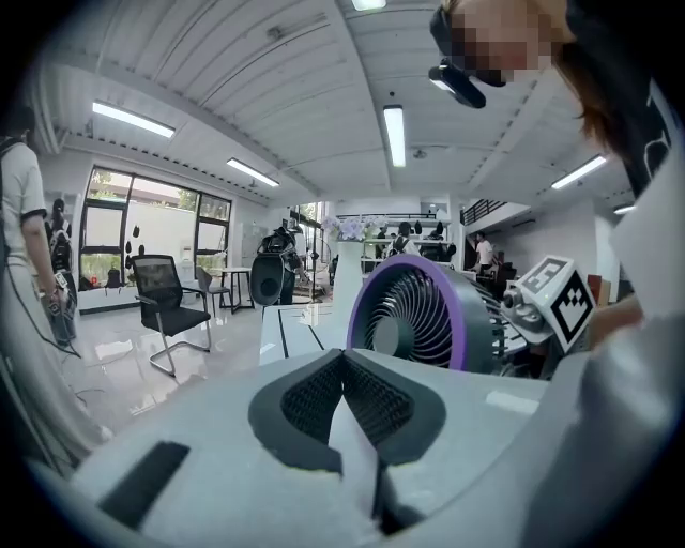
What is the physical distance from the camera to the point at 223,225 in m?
3.688

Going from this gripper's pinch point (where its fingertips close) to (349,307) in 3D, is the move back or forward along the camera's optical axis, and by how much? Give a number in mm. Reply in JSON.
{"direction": "forward", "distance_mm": 336}

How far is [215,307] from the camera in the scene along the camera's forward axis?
2.574 m

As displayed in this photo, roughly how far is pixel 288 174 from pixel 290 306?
339.5cm

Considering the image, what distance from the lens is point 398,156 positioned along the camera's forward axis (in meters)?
2.000

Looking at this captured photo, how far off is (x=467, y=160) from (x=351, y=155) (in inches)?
83.10

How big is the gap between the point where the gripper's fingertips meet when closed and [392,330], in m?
0.039

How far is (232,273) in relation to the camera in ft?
7.745

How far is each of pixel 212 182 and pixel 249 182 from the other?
0.933 m

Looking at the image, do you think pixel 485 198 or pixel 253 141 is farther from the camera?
pixel 485 198

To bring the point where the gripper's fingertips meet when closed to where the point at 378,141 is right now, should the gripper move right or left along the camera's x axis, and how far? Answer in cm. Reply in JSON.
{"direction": "right", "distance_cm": 53.3}

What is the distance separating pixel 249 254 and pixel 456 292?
4692mm

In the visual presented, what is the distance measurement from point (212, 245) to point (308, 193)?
2.948 meters

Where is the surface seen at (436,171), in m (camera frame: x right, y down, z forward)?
(1.905, -1.999, 2.722)

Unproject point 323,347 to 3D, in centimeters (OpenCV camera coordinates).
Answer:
(-3.9, 15.9, 30.9)

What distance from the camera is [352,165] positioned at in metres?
2.907

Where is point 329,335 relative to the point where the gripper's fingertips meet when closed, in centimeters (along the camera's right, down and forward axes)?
(-4.0, 10.4, 25.8)

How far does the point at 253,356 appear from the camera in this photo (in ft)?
4.782

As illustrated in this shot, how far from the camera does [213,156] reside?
7.270ft

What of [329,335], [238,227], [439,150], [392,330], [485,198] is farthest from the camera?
[238,227]

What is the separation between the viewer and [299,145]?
2.276 m

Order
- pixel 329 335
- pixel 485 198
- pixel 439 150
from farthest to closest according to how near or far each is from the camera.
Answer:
pixel 485 198
pixel 439 150
pixel 329 335

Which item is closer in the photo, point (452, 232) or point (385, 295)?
point (385, 295)

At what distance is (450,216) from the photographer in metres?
3.119

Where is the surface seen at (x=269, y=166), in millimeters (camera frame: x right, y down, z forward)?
(-1449, -2039, 2702)

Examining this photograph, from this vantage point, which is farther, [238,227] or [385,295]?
[238,227]

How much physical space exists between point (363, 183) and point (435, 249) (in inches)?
90.72
